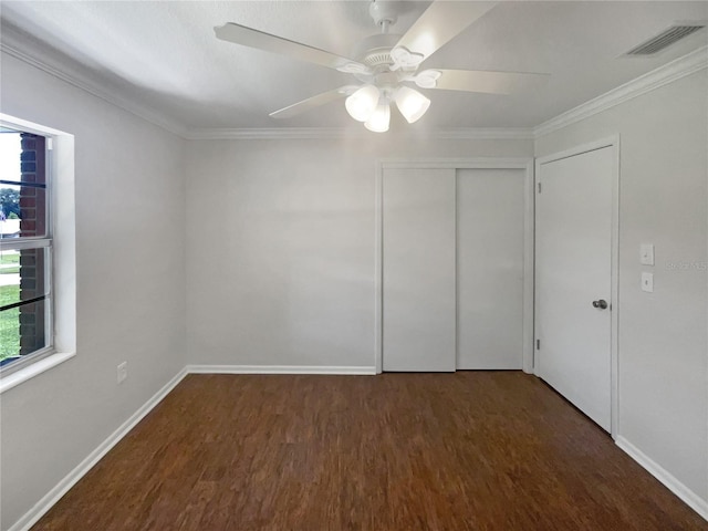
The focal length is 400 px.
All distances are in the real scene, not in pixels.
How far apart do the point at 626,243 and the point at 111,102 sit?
3.38 m

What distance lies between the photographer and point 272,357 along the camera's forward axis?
3.78 m

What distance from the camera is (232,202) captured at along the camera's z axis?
3.69 m

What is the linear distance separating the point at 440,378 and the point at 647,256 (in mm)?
1935

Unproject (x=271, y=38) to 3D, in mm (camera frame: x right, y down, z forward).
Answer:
(-255, -703, 1227)

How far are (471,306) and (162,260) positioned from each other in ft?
9.09

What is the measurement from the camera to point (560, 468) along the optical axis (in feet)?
7.55

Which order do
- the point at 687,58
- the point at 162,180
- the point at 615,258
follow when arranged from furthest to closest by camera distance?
the point at 162,180
the point at 615,258
the point at 687,58

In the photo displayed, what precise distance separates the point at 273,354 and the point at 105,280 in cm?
169

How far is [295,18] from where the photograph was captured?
1.65 meters

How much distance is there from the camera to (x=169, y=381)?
3406 mm

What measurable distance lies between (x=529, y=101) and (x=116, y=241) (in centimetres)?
297

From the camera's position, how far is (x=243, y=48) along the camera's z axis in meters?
1.94

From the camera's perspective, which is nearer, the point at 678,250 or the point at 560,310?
the point at 678,250

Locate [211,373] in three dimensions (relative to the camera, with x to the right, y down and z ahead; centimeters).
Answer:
(-135, 102, 376)

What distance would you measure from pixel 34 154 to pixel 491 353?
3731 millimetres

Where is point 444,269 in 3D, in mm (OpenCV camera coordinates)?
(843, 36, 3713)

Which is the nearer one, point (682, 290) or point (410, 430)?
point (682, 290)

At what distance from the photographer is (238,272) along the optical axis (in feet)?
12.2

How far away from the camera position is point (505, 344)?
3.78 meters

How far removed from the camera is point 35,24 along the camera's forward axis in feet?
5.62

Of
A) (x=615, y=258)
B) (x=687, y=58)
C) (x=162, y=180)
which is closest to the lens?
(x=687, y=58)

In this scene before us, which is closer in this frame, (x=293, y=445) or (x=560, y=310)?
(x=293, y=445)
